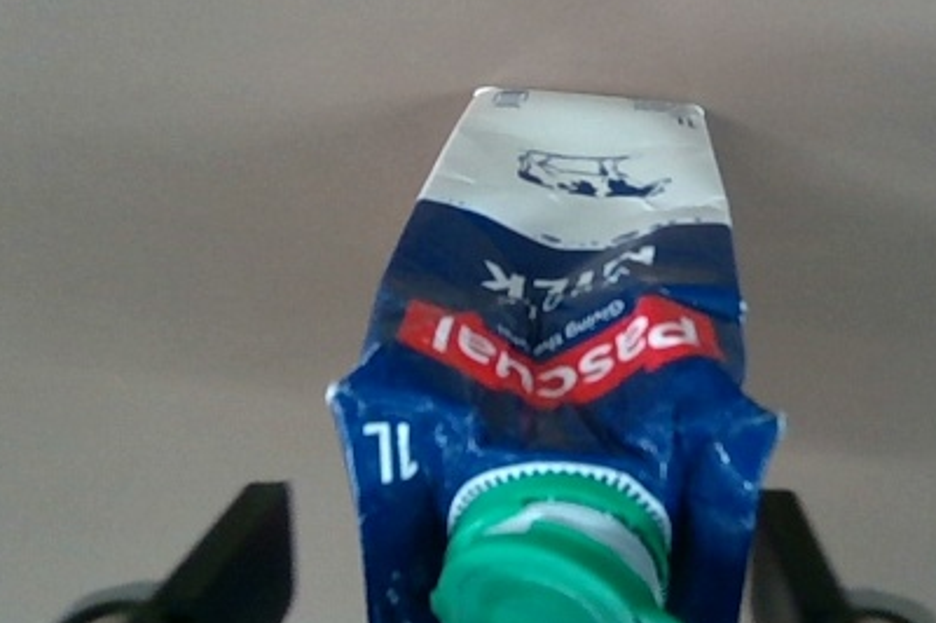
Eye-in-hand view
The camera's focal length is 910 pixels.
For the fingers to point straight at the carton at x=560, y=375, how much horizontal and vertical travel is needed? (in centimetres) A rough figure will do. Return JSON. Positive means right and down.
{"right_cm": 1, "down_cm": -3}
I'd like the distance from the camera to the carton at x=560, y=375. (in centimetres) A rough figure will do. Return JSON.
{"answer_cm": 14}
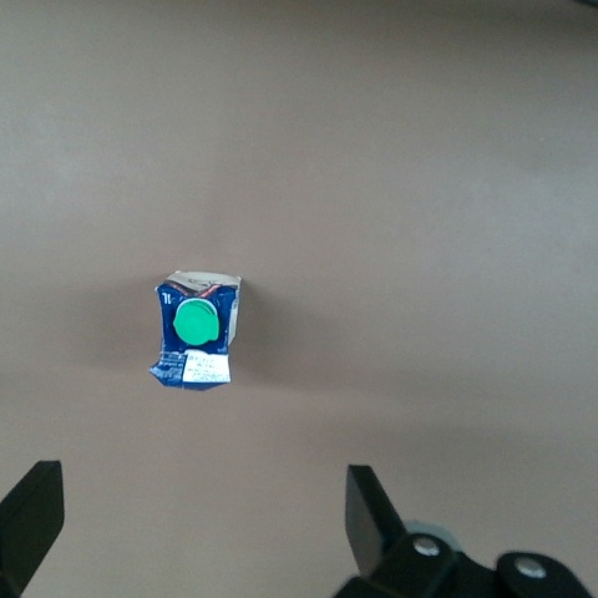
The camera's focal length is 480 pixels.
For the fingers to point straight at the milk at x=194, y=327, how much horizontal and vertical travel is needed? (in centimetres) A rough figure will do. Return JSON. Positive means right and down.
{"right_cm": -2, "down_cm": -2}
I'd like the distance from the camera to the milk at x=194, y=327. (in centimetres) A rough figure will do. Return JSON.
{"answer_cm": 36}
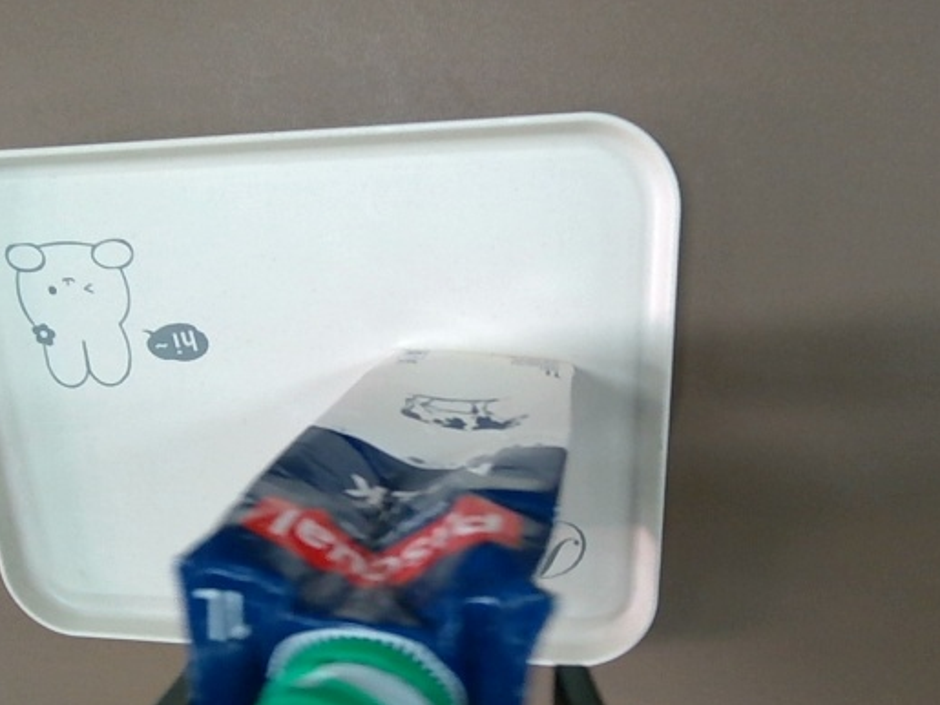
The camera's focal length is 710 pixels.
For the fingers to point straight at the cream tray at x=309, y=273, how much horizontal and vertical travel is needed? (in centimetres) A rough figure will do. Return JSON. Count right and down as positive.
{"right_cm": -4, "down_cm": -11}
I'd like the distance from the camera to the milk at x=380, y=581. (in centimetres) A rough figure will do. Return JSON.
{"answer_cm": 11}
